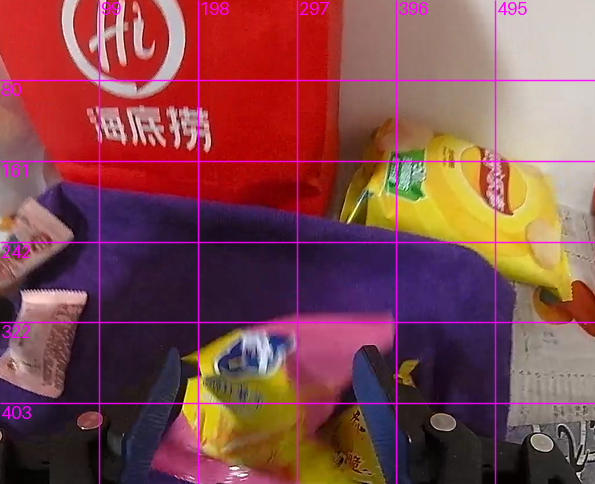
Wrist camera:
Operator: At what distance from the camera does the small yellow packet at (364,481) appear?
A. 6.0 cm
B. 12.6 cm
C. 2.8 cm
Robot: B
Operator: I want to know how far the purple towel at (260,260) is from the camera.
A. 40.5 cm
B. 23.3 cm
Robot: B
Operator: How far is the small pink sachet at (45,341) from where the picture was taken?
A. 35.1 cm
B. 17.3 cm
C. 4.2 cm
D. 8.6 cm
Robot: B
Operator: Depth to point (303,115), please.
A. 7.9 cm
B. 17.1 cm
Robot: B
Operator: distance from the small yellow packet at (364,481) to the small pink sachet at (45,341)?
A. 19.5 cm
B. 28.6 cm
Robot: A
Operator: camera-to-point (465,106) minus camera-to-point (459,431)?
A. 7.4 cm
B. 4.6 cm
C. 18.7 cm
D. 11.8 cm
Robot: C
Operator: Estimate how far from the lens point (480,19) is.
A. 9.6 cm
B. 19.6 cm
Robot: B
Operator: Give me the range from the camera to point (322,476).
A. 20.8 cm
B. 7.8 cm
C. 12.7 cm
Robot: C
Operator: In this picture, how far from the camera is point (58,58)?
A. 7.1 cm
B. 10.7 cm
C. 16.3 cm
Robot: C
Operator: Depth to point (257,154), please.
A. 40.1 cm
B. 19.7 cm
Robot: B
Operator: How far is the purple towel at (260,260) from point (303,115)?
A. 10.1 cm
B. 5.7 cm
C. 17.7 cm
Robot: A
